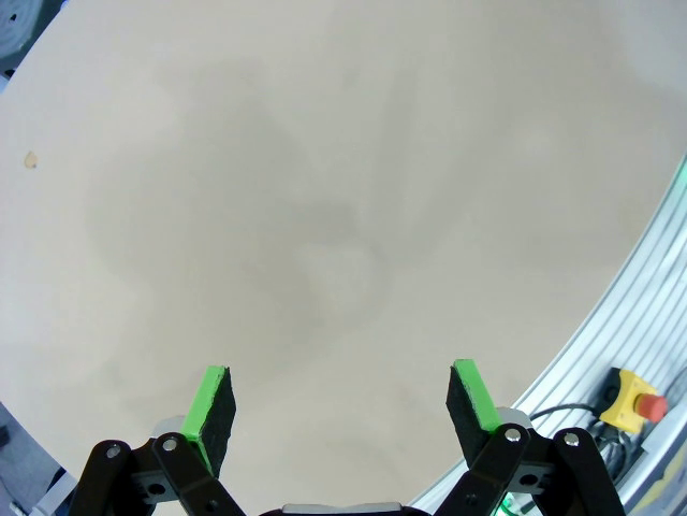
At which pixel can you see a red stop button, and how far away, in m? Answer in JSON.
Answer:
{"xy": [644, 406], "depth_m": 0.391}

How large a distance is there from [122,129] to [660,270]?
0.711 metres

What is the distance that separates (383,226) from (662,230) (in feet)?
1.587

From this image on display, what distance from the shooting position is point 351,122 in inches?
11.38

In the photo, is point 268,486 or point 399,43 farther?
point 268,486

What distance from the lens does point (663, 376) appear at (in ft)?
1.582

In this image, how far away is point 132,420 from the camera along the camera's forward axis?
310 millimetres

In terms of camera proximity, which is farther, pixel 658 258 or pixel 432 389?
pixel 658 258

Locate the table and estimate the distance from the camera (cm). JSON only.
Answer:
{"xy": [322, 215], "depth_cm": 29.6}

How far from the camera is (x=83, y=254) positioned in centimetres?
29.1

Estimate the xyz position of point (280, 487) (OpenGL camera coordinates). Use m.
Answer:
(-0.058, -0.209, -0.323)

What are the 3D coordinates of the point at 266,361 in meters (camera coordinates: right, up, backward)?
(-0.061, -0.079, -0.308)

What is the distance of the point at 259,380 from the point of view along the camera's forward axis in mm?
309

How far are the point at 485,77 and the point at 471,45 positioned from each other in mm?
31

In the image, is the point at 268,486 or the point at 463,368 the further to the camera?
the point at 268,486

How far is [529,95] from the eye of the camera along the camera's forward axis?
291 mm

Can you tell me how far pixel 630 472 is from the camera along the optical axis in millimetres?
465

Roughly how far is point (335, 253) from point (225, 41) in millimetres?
199

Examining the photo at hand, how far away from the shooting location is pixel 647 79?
0.956 feet
